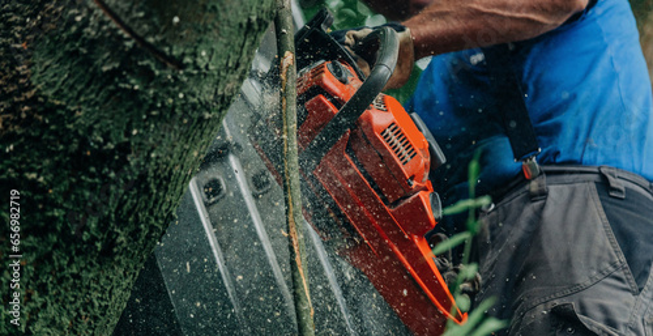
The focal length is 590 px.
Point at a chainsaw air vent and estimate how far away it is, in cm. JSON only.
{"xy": [398, 143], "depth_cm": 72.6}
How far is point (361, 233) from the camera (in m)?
0.743
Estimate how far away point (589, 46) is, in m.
0.823
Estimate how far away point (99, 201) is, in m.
0.400
